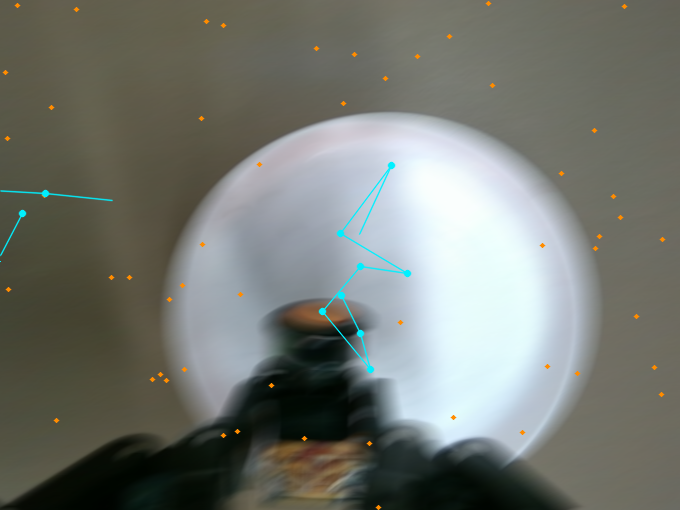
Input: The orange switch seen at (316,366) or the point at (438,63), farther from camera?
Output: In this photo, of the orange switch seen at (316,366) and the point at (438,63), the more distant one is the point at (438,63).
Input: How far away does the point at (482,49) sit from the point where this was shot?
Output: The distance from the camera to the point at (482,49) comes out to 17.5 cm.
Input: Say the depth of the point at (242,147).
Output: The estimated depth of the point at (242,147) from the camera is 18.8 cm.
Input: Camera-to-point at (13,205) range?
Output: The picture puts the point at (13,205) at a depth of 19.8 cm.
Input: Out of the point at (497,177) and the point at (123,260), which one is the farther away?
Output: In this photo, of the point at (497,177) and the point at (123,260), the more distant one is the point at (123,260).
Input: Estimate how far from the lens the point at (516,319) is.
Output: The z-distance from the camera to the point at (516,319) is 18.9 cm.
